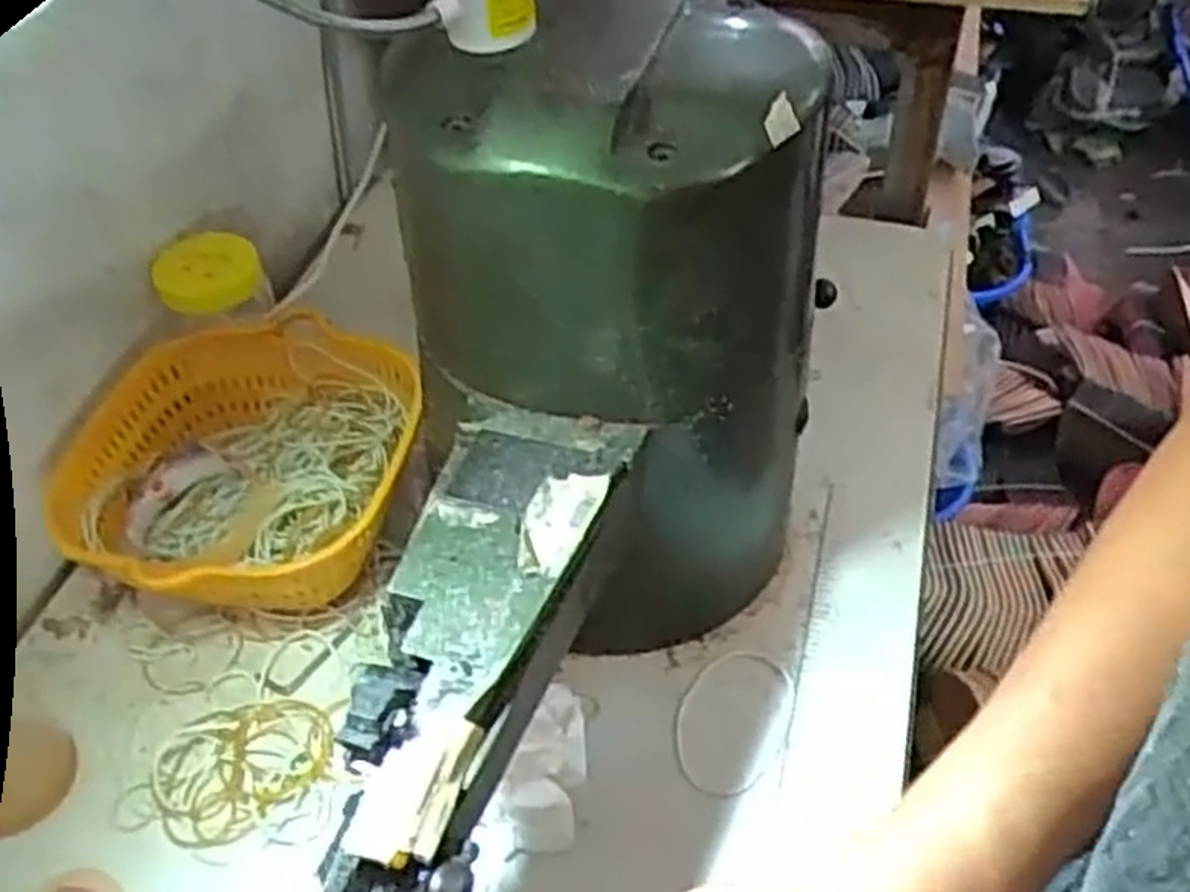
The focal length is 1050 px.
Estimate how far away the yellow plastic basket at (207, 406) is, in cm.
67.3
